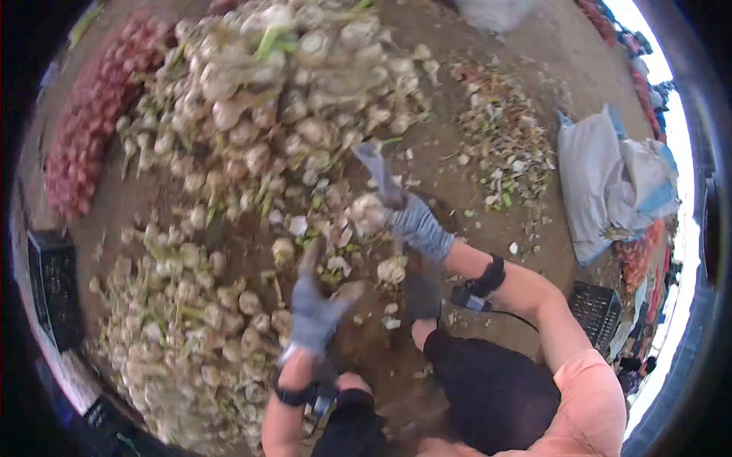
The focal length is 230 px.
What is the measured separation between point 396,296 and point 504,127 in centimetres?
51.7

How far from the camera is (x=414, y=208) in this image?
32.9cm

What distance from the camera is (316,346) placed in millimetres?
275

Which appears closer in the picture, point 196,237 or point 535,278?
point 535,278

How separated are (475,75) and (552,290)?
562 millimetres

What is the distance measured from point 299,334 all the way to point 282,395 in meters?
0.106

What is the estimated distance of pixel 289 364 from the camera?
0.269m

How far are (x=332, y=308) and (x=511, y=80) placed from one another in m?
0.769

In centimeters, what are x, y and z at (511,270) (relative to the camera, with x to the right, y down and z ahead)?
(21.9, 5.7, 29.7)

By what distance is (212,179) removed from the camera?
413 mm

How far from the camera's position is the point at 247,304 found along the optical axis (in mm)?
440

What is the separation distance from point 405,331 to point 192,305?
492 millimetres

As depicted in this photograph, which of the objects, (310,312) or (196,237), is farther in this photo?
(196,237)

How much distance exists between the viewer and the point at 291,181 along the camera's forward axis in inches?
18.22

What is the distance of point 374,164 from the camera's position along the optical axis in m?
0.312

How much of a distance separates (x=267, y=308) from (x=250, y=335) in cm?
7.9

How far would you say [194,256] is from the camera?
0.416 meters

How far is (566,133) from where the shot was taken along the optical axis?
21.69 inches

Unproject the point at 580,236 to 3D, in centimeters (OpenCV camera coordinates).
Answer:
(78.0, 1.7, 57.5)

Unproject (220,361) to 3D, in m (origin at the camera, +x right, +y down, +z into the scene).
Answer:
(-0.326, 0.292, 0.394)
